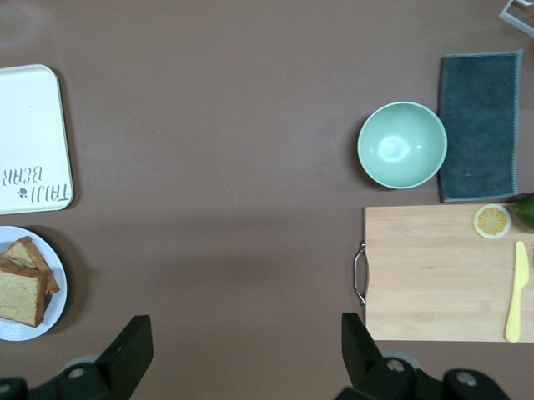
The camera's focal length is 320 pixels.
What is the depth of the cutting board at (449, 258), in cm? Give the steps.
True span: about 23.3 cm
Edge pixels: (449, 204), (449, 340)
Span in the image = 340 - 204 = 136 px
Distance = focal length * true span / span in the image = 320 * 23.3 / 136 = 54.8 cm
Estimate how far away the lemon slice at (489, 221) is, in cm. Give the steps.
True span: about 6.0 cm
Edge pixels: (473, 221), (511, 221)
Span in the image = 511 - 473 = 38 px
Distance = focal length * true span / span in the image = 320 * 6.0 / 38 = 50.5 cm
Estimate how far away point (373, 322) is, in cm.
55.8
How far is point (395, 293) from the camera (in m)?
0.551
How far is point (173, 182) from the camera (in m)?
0.583
